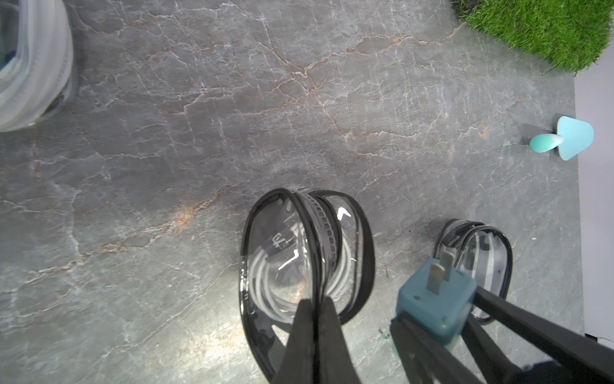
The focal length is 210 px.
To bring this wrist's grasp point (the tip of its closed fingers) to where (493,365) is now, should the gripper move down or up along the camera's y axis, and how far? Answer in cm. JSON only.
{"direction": "down", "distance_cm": 3.8}

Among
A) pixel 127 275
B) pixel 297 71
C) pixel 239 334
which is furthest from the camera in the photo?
pixel 297 71

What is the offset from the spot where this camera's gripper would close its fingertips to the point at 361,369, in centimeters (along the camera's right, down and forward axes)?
(5.4, 12.2, 12.6)

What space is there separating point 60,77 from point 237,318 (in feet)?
0.618

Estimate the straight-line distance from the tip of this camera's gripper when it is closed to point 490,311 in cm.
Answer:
8.5

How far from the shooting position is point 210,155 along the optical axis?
168mm

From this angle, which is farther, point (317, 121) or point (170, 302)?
point (317, 121)

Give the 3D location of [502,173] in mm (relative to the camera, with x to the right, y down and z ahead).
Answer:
(289, -22, 322)

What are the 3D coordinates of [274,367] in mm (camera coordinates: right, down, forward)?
(-17, 80, 104)

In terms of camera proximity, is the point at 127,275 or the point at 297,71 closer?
the point at 127,275

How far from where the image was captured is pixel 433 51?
0.870 feet

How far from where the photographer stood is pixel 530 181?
0.355 m

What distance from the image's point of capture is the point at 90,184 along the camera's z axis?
14.0 cm

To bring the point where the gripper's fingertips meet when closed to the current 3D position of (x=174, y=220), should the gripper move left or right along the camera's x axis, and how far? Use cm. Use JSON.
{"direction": "left", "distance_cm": 9.9}

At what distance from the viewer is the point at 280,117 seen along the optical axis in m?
0.190

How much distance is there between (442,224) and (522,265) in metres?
0.202

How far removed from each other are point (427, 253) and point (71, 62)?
346 mm

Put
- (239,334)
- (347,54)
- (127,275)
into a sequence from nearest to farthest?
1. (127,275)
2. (239,334)
3. (347,54)

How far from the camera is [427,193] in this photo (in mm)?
260

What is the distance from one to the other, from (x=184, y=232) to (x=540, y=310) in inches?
21.66

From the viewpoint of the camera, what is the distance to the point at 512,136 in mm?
334

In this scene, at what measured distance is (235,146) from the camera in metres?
0.175

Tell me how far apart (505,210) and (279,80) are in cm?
36.9

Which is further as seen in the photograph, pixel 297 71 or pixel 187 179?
pixel 297 71

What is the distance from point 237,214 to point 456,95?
30.4cm

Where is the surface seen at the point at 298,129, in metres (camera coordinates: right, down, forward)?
(-0.010, -0.051, 0.196)

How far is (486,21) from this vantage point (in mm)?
277
